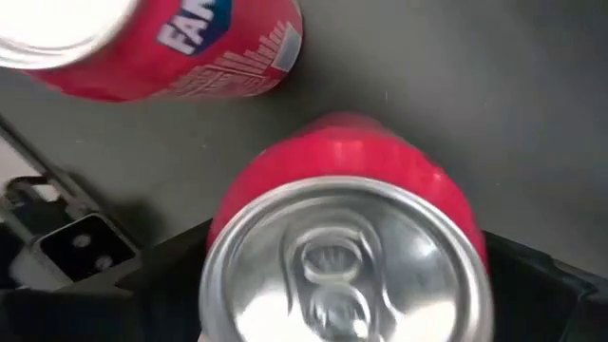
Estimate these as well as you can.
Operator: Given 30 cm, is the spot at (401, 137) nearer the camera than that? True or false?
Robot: True.
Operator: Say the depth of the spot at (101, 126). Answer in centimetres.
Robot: ~19.8 cm.
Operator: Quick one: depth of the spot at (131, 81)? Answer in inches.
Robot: ~2.5 in.
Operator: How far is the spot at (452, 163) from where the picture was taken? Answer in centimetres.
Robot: ~17.2 cm.
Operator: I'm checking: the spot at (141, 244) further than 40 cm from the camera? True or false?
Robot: False.
